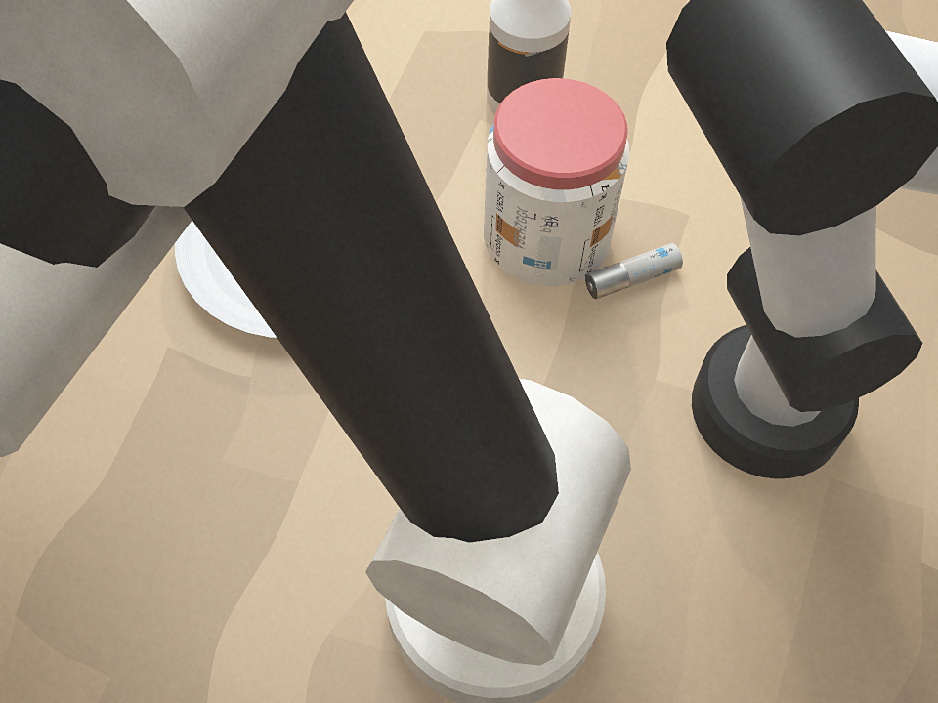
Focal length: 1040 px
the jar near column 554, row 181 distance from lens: 61 centimeters.
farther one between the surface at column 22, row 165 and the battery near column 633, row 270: The battery near column 633, row 270.
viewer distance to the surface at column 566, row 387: 66 centimeters.
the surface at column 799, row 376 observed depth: 53 centimeters.
